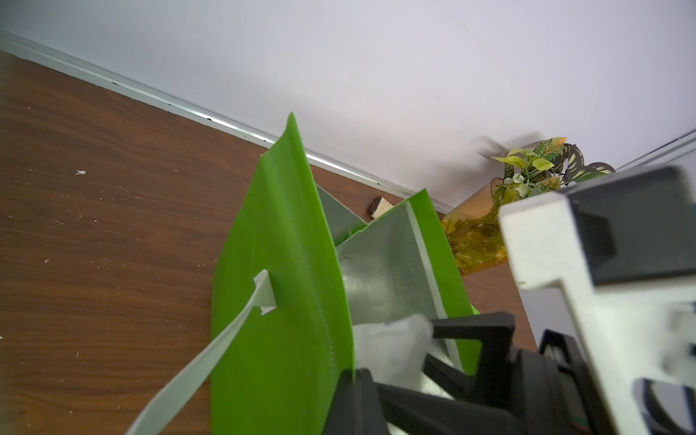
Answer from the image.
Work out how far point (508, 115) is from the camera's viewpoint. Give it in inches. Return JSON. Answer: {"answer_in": 18.2}
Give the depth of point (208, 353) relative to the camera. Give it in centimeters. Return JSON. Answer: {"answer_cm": 10.7}
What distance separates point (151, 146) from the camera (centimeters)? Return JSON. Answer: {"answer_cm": 35.0}
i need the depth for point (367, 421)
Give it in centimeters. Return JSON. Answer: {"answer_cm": 6.6}
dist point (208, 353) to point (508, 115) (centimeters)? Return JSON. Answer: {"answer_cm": 57.2}
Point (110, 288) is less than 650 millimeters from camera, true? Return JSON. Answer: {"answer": true}
